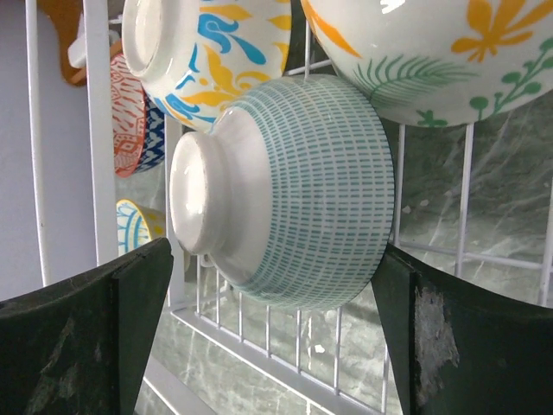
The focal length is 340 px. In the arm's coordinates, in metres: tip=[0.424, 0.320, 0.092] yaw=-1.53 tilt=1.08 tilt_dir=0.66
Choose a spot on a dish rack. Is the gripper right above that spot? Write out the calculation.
Dish rack: at (325, 395)
Where the gripper would land: (275, 243)
Error right in the picture ~ 0.002 m
Error up in the picture ~ -0.085 m
Picture right, in the arm's axes = (cos(yaw), sin(yaw)) = (cos(-1.53), sin(-1.53)) = (0.041, -0.999)
Picture up, in the arm's axes = (-sin(yaw), cos(yaw)) = (0.999, 0.041)
Move = error right * picture right + error up * picture up = 0.002 * (0.041, -0.999) + (-0.085) * (0.999, 0.041) = (-0.085, -0.005) m
New position = tip + move = (0.424, 0.320) + (-0.085, -0.005) = (0.339, 0.315) m
Distance to move = sqrt((-0.085)**2 + (-0.005)**2) = 0.085 m
Lined up (within 0.02 m)? 0.085 >= 0.02, so no
